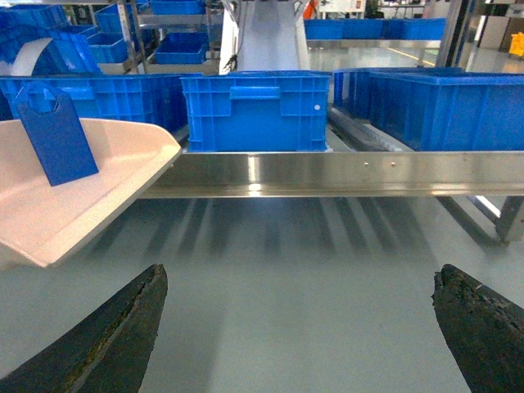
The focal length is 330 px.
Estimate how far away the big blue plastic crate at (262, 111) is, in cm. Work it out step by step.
True size: about 29.0 cm
Edges: (187, 111), (326, 111)
Apparent size = 326 - 187 = 139 px
Distance = focal length * true size / apparent size = 330 * 29.0 / 139 = 68.8 cm
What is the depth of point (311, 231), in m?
1.093
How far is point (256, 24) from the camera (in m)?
1.661
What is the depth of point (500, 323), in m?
0.074
